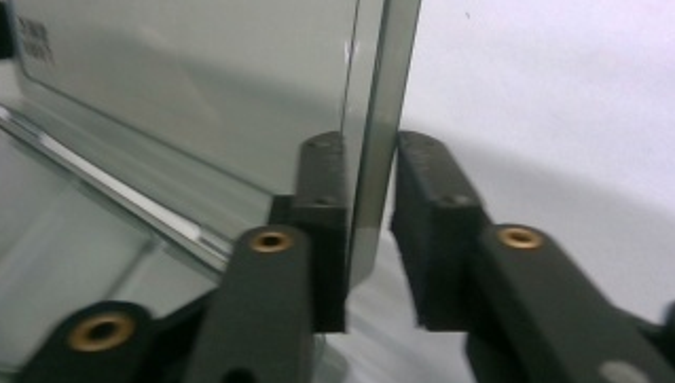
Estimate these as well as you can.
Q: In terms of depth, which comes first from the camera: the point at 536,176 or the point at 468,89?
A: the point at 536,176
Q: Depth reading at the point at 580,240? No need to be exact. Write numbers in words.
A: thirteen centimetres
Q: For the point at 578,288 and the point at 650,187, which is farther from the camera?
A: the point at 650,187
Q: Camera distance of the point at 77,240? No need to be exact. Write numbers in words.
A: fifteen centimetres
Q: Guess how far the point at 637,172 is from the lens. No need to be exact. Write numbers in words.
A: fourteen centimetres
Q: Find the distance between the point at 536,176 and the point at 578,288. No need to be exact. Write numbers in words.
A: nine centimetres
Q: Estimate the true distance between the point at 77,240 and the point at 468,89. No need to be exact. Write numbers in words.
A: fifteen centimetres
